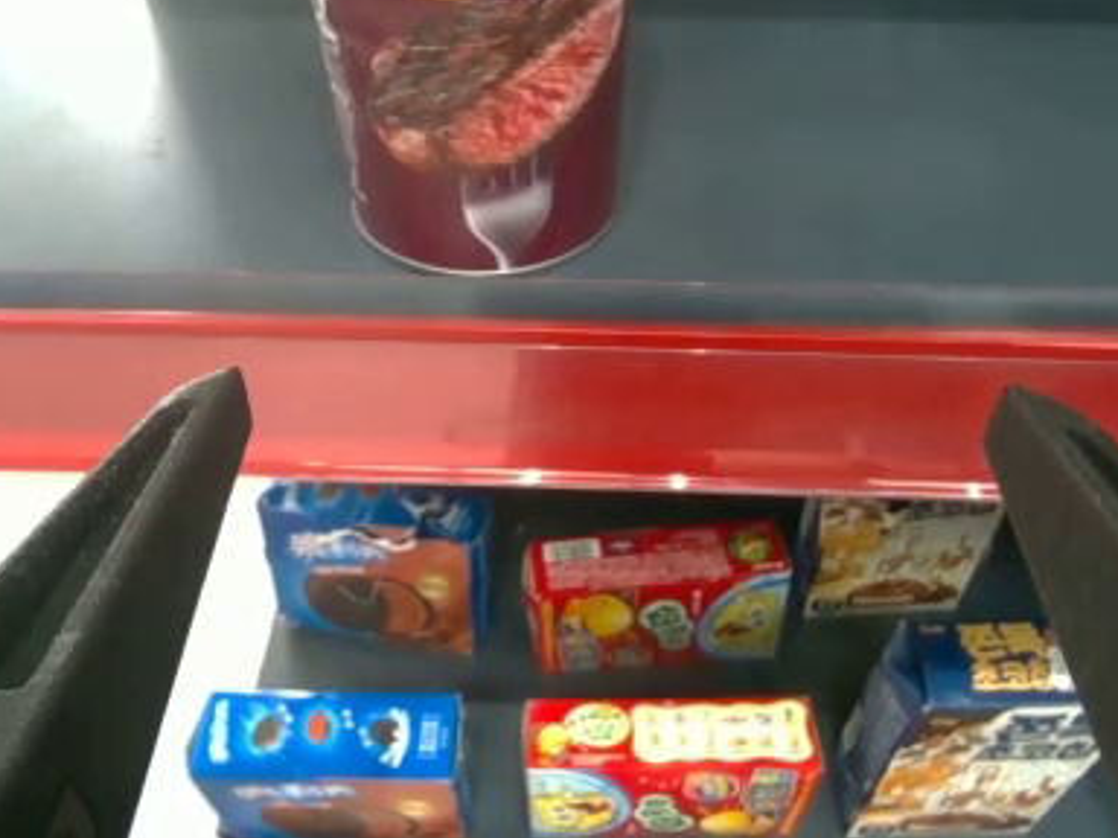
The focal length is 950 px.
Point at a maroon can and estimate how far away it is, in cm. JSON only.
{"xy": [473, 16], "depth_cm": 17.1}
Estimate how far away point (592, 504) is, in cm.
55.8
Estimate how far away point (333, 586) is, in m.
0.53
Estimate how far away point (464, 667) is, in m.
0.55
